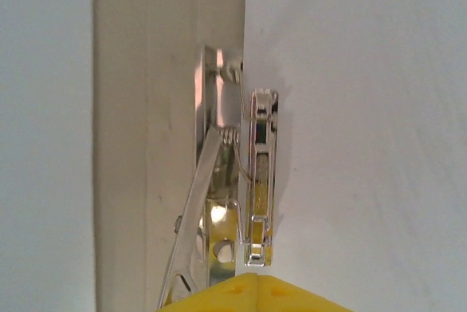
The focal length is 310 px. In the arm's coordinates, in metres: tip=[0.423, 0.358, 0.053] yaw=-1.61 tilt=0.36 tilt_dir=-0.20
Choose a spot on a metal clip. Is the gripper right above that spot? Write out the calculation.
Metal clip: pixel (260, 176)
Where the gripper would land: (252, 249)
Error right in the picture: about 0.004 m
Error up in the picture: about 0.031 m
Picture right, in the arm's axes = (cos(yaw), sin(yaw)) = (cos(-1.61), sin(-1.61)) = (-0.039, -0.999)
Picture up, in the arm's axes = (-sin(yaw), cos(yaw)) = (0.999, -0.039)
Move = error right * picture right + error up * picture up = 0.004 * (-0.039, -0.999) + 0.031 * (0.999, -0.039) = (0.031, -0.005) m
Target = tip + move = (0.423, 0.358) + (0.031, -0.005) = (0.454, 0.353) m
Distance to move = sqrt(0.031^2 + (-0.005)^2) = 0.031 m
Lined up (within 0.02 m)? 0.031 >= 0.02, so no
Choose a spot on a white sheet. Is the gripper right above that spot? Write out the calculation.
White sheet: pixel (382, 136)
Where the gripper would land: (252, 249)
Error right in the picture: about 0.054 m
Error up in the picture: about 0.047 m
Picture right, in the arm's axes = (cos(yaw), sin(yaw)) = (cos(-1.61), sin(-1.61)) = (-0.039, -0.999)
Picture up, in the arm's axes = (-sin(yaw), cos(yaw)) = (0.999, -0.039)
Move = error right * picture right + error up * picture up = 0.054 * (-0.039, -0.999) + 0.047 * (0.999, -0.039) = (0.045, -0.056) m
Target = tip + move = (0.423, 0.358) + (0.045, -0.056) = (0.468, 0.302) m
Distance to move = sqrt(0.045^2 + (-0.056)^2) = 0.072 m
Lined up (within 0.02 m)? 0.072 >= 0.02, so no
